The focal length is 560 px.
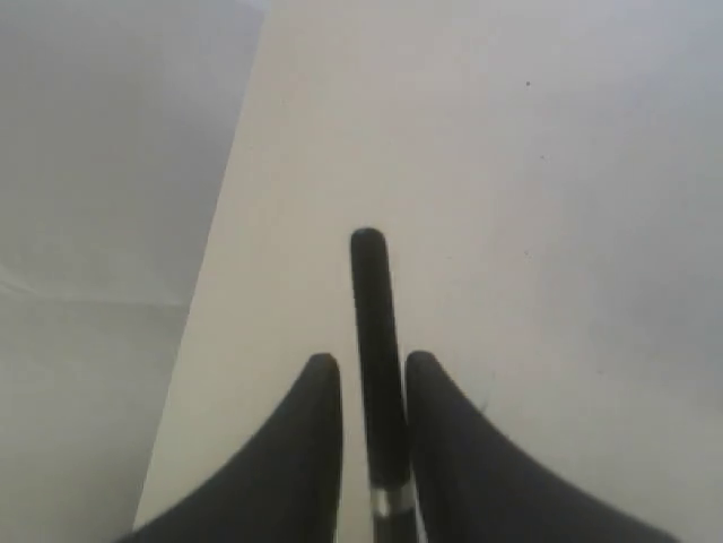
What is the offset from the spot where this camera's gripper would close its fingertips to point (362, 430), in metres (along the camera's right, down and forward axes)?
(-0.001, 0.040, 0.104)

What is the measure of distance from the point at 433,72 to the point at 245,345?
181 millimetres

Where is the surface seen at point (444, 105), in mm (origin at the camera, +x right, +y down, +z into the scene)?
(33, -56, 219)

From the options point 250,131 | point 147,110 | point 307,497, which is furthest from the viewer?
point 147,110

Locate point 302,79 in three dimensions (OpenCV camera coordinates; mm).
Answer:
(-33, -95, 317)

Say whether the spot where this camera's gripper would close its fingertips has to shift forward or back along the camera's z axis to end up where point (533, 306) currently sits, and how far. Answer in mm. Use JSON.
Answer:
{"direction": "forward", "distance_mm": 51}

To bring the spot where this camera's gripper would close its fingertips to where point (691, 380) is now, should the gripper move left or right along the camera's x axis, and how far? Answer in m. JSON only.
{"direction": "right", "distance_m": 0.077}

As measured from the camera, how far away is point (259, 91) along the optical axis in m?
0.360

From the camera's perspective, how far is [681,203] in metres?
0.143

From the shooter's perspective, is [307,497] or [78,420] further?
[78,420]

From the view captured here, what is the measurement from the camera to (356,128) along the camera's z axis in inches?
10.43

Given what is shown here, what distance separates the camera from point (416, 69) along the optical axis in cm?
23.7

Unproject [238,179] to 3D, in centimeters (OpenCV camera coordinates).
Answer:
(-7.9, -4.5, 36.2)

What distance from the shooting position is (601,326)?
15.3 centimetres

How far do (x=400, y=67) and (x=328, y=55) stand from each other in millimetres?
66

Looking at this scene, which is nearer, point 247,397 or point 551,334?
point 551,334

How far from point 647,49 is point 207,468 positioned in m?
0.301

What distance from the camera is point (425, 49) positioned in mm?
235

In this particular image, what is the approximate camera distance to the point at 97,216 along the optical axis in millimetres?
414

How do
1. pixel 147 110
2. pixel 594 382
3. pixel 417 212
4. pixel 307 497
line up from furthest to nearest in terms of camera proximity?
pixel 147 110, pixel 417 212, pixel 594 382, pixel 307 497

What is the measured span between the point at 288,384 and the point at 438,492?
207 millimetres

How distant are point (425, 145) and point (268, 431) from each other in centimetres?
15.9

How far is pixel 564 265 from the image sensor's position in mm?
166

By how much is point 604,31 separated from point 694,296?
8.4 cm

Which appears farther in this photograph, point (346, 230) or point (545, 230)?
point (346, 230)

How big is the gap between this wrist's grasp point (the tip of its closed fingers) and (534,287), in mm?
77

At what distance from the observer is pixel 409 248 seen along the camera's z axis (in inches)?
8.68
